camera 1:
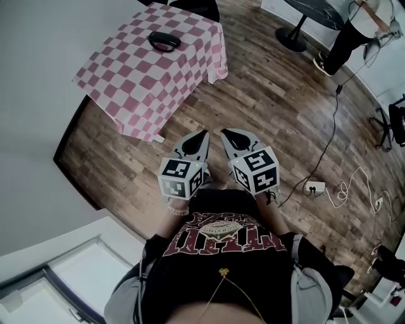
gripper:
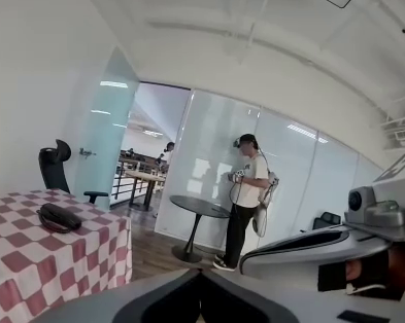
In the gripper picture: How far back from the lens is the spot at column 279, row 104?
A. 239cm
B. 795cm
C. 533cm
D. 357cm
A. 239cm
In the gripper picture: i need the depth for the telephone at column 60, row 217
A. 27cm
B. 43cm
B. 43cm
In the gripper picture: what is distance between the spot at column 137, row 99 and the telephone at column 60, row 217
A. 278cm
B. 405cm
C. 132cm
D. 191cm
A. 278cm
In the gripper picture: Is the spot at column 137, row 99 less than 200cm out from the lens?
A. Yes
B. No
B. No
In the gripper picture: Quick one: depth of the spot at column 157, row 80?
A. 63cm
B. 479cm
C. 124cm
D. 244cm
D. 244cm
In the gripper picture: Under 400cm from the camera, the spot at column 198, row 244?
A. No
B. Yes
B. Yes
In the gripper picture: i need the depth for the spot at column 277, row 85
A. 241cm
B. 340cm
A. 241cm
